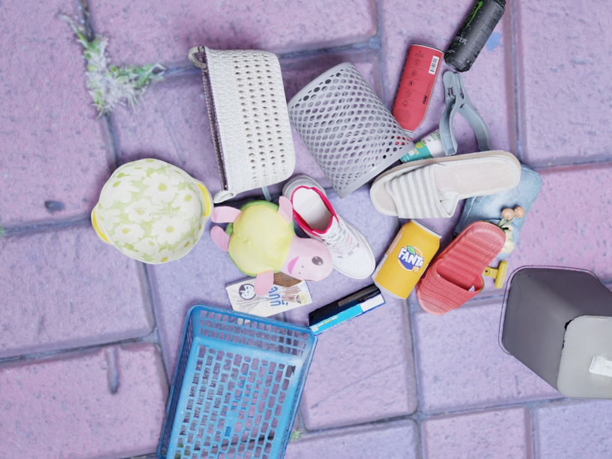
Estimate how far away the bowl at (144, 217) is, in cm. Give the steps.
Edges: (102, 186), (201, 236)
True size ≈ 20.0 cm
Apparent size = sqrt((201 - 102)^2 + (236 - 186)^2) = 111 px
Focal length ≈ 580 px
Depth = focal length * true size / apparent size = 580 * 20.0 / 111 = 104.5 cm
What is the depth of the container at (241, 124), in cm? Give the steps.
Edges: (200, 46), (227, 200)
True size ≈ 26.0 cm
Apparent size = sqrt((227 - 200)^2 + (200 - 46)^2) = 156 px
Depth = focal length * true size / apparent size = 580 * 26.0 / 156 = 96.7 cm
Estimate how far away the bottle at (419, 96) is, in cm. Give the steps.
Edges: (428, 46), (403, 129)
True size ≈ 15.6 cm
Apparent size = sqrt((428 - 403)^2 + (129 - 46)^2) = 87 px
Depth = focal length * true size / apparent size = 580 * 15.6 / 87 = 104.0 cm
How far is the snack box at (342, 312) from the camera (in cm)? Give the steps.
Edges: (309, 326), (381, 292)
True size ≈ 15.2 cm
Apparent size = sqrt((381 - 309)^2 + (326 - 292)^2) = 80 px
Depth = focal length * true size / apparent size = 580 * 15.2 / 80 = 110.2 cm
